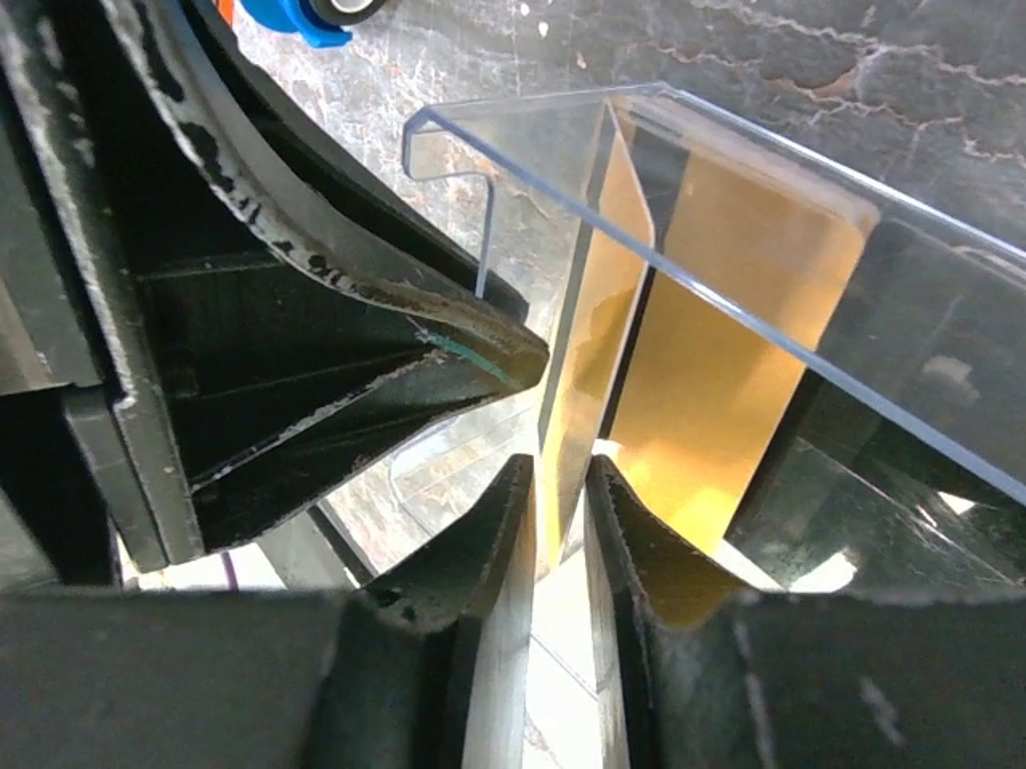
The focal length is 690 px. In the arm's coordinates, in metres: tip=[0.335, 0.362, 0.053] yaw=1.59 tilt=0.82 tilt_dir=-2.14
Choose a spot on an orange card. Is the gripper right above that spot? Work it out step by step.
Orange card: at (723, 353)
Where the gripper would land: (632, 422)
Gap right in the image ≈ 0.021 m
Gap up in the image ≈ 0.024 m
Image right, in the arm's axes = (cos(yaw), sin(yaw)) = (cos(1.59), sin(1.59)) = (-0.019, 1.000)
Image up, in the arm's axes = (-sin(yaw), cos(yaw)) = (-1.000, -0.019)
Move = gap right × image right + gap up × image up = 0.021 × (-0.019, 1.000) + 0.024 × (-1.000, -0.019) = (-0.024, 0.021) m
New position = tip + move = (0.335, 0.362) + (-0.024, 0.021) = (0.311, 0.383) m
Length of the move = √((-0.024)² + 0.021²) = 0.032 m
Lined up (within 0.02 m)? 0.032 ≥ 0.02, so no
